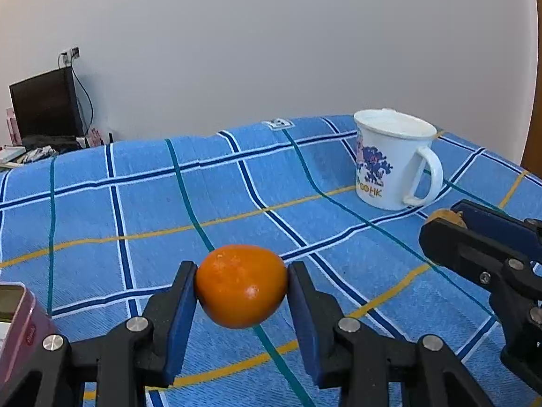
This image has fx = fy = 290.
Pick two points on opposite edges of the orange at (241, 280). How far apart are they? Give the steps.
True size ≈ 3.3 cm
Opposite edges: (241, 244), (241, 329)
Apparent size = 329 − 244 = 85 px
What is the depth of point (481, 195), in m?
0.26
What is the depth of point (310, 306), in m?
0.09
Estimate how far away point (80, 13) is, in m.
1.28
